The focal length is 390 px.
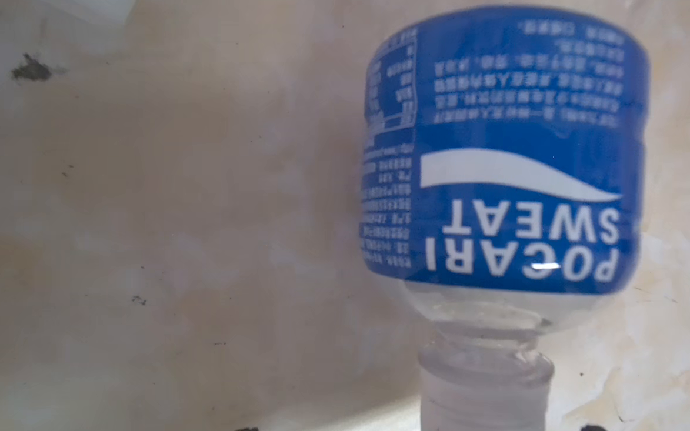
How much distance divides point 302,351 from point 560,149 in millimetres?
90

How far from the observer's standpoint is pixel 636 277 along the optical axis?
0.13 metres

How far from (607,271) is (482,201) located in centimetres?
2.6

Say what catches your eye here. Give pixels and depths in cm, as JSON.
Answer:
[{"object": "blue label", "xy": [503, 161], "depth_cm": 6.4}]

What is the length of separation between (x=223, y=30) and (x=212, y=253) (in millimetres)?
58

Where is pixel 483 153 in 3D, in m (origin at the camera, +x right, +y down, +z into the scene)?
(0.024, -0.010, 0.065)

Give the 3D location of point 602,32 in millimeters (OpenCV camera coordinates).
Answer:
(45, -30, 63)

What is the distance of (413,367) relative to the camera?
0.12m

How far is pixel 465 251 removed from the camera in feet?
0.22

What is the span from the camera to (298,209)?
0.12 meters

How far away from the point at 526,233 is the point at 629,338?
0.364 ft

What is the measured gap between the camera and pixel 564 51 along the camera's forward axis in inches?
2.46

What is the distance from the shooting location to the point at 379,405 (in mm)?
122

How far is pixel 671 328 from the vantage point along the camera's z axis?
0.437ft

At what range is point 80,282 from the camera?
0.376 ft

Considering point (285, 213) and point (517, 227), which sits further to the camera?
point (285, 213)

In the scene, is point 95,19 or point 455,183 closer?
point 455,183
